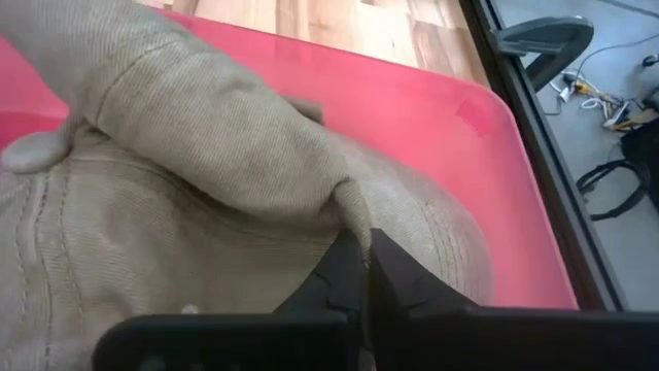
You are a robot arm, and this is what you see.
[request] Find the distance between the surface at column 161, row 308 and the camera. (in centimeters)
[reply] 10.5 centimeters.
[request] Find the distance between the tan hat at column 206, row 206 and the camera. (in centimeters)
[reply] 12.4 centimeters.
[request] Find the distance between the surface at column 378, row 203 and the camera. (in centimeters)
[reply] 11.7 centimeters.
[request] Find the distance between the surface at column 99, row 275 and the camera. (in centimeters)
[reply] 9.7 centimeters.
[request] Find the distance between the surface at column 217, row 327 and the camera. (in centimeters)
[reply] 3.4 centimeters.
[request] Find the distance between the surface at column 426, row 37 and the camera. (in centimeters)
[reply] 24.6 centimeters.
